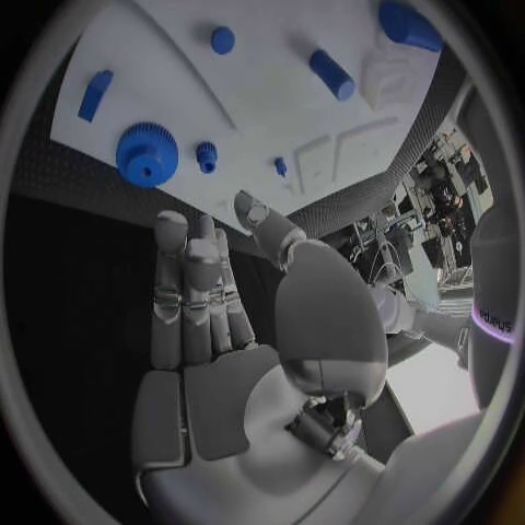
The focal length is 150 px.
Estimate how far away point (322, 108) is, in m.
0.115
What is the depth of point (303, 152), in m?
0.171
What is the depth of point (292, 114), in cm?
12.0
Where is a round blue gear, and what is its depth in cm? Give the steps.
Position in the image: (207, 153)
Edge pixels: (206, 142), (206, 173)
Apparent size = 173 - 142 = 31 px
True size ≈ 2.5 cm
Distance from the camera = focal length · true size / apparent size = 150 · 2.5 / 31 = 12.1 cm
